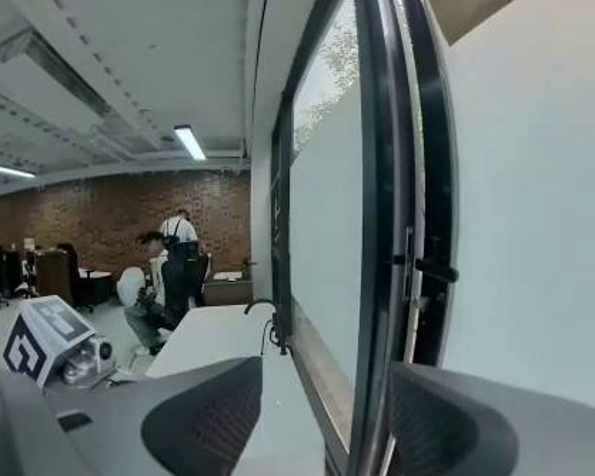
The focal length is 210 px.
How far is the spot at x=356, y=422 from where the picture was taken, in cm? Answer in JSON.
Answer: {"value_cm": 41.9}
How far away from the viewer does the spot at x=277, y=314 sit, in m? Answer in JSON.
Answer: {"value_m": 1.041}
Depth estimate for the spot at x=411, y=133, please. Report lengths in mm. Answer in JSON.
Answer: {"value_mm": 363}
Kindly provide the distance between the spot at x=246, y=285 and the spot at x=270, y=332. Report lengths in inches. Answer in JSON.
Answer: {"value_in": 32.9}
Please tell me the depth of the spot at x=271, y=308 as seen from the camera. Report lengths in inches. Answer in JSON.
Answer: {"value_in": 63.4}
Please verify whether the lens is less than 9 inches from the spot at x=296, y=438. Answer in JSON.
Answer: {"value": false}
